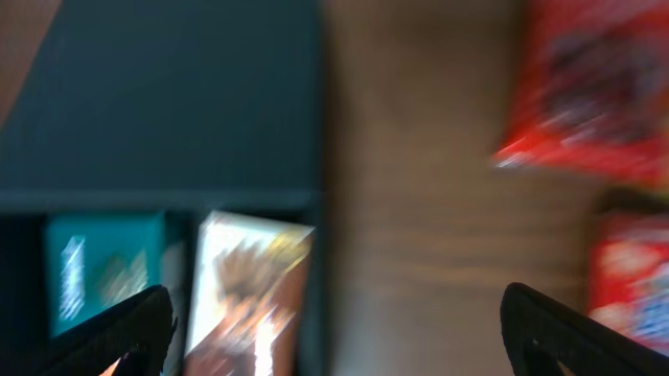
Q: 60 millimeters forward along the gripper axis — would that still leave it short of the red packet seen at column 589, row 115? Yes or no?
A: yes
Q: What is the distance that the fingertips are from the teal cookie box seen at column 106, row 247? (in mm)
A: 202 millimeters
Q: On which side, left or right, of the fingers is the red packet seen at column 589, row 115?
A: right
Q: How far vertically does the red packet seen at column 589, row 115 sit from the gripper's forward line, in the gripper's own frame? (in mm)
A: 21 millimeters up
